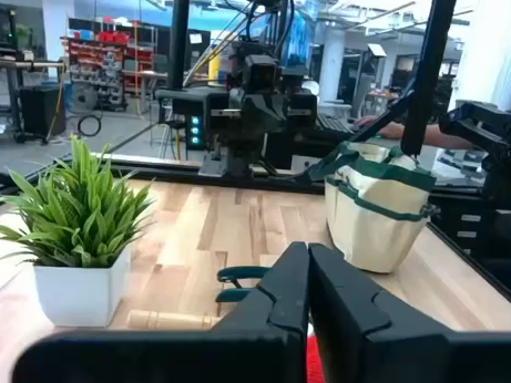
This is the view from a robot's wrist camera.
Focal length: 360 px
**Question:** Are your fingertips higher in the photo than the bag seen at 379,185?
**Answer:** No.

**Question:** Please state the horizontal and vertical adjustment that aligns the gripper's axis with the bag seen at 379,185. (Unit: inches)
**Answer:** To line the gripper up with the bag seen at 379,185 in its own frame, it should move 4.6 in to the right and 3.4 in down.

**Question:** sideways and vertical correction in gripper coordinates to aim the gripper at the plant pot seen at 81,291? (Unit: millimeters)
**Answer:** Go 177 mm to the left and 127 mm down.

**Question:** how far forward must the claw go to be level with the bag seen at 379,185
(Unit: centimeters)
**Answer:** Something like 33.0 cm.

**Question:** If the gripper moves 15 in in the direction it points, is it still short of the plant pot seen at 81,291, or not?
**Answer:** no

